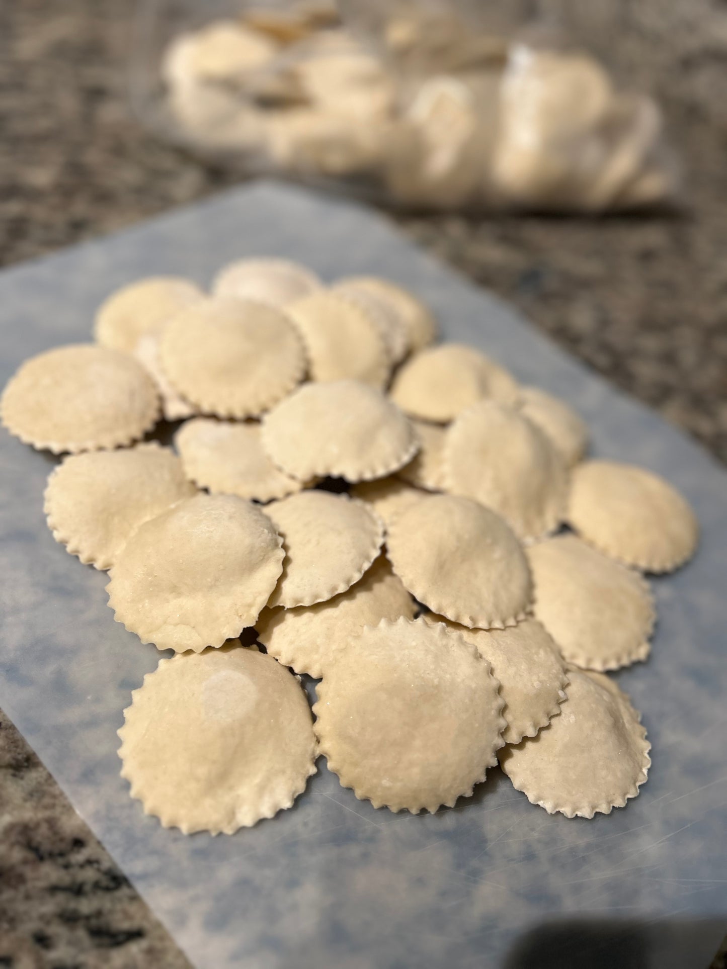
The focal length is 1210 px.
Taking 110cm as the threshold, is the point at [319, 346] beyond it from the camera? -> No.
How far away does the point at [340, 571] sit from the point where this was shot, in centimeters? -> 42.2cm.
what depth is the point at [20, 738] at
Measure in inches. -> 15.5in.
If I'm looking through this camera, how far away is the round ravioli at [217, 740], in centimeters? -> 38.6cm.
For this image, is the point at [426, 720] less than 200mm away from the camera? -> No.
